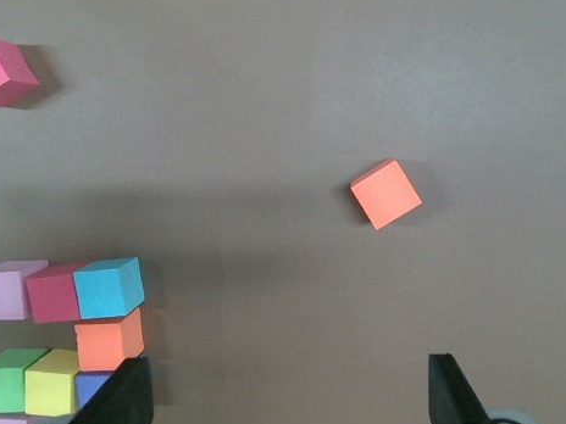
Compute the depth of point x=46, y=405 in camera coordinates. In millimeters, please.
636 millimeters.
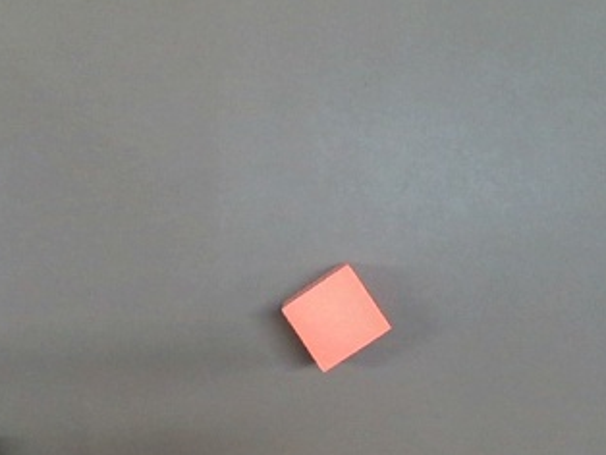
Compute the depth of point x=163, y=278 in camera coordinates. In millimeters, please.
625 millimeters.
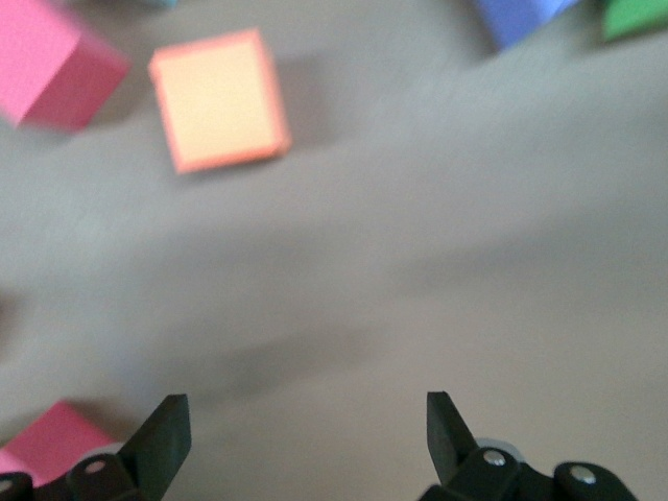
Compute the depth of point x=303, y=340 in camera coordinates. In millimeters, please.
315 millimeters.
